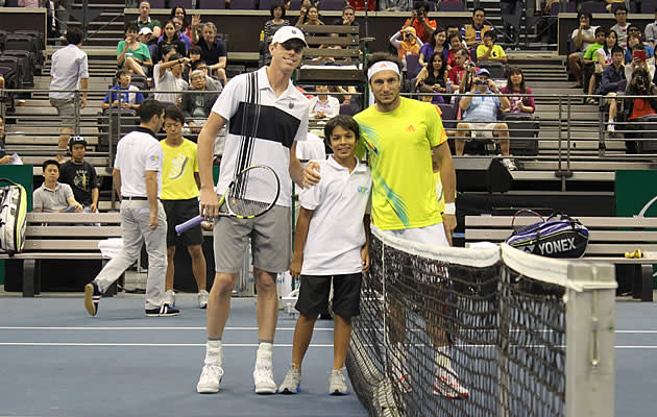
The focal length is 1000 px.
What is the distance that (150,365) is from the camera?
7031mm

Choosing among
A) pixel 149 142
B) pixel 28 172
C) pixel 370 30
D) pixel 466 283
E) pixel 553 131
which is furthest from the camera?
pixel 370 30

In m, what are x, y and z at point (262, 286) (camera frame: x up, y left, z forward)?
(-0.46, 0.39, 5.96)

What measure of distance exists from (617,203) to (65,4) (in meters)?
14.9

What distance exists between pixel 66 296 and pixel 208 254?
1815mm

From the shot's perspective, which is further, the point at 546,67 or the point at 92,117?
the point at 546,67

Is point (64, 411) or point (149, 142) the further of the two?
point (149, 142)

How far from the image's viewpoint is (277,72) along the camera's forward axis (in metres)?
5.89

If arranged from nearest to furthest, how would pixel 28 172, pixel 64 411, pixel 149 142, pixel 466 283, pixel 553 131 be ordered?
1. pixel 466 283
2. pixel 64 411
3. pixel 149 142
4. pixel 28 172
5. pixel 553 131

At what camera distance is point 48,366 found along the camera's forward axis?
275 inches

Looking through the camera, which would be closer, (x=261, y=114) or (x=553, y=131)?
(x=261, y=114)

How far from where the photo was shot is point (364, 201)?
5965 millimetres

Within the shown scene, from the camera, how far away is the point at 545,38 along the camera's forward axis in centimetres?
2277

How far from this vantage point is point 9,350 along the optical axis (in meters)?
7.65

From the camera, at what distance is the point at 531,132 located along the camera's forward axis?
15.6m

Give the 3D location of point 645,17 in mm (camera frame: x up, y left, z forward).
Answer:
(4011, -6634, 20953)

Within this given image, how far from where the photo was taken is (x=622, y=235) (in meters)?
12.3

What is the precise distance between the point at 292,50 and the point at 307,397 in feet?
6.68

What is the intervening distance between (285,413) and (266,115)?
1.72m

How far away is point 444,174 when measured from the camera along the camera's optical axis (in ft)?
19.9

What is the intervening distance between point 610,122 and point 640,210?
2016 mm

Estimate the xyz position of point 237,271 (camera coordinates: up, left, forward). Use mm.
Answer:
(-373, 540, 5914)

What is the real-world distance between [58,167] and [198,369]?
23.2ft
